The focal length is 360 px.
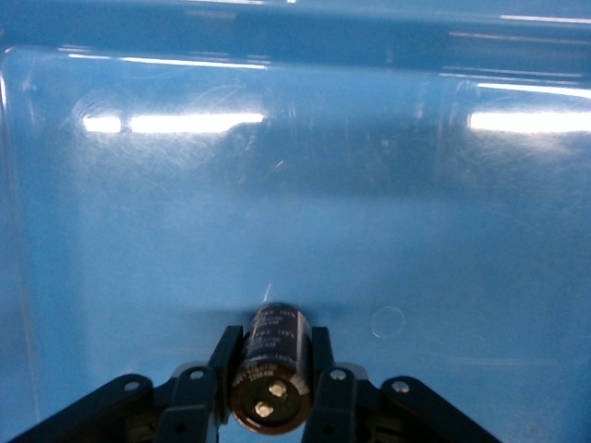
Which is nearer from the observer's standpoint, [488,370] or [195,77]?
[195,77]

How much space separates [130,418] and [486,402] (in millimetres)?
161

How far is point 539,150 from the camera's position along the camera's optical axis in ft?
0.48

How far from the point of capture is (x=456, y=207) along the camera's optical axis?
15.3 centimetres

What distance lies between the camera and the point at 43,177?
0.502 feet

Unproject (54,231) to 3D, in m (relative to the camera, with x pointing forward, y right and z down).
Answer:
(0.159, -0.109, 0.003)

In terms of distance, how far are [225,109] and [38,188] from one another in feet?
0.29

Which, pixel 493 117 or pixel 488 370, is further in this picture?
pixel 488 370

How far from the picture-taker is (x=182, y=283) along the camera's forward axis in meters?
0.16

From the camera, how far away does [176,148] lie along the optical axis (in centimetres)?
14.9

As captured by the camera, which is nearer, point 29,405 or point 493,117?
point 493,117

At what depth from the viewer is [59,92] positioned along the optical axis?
0.14 m

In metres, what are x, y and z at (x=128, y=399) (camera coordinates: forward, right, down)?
(0.103, -0.049, 0.051)

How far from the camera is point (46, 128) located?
0.487 feet

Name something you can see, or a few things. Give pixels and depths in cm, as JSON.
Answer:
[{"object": "capacitor", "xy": [270, 370], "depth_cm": 12.3}]

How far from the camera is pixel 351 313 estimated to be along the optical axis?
16.5 cm

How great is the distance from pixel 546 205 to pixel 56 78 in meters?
0.21

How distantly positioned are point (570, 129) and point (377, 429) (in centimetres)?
13.8
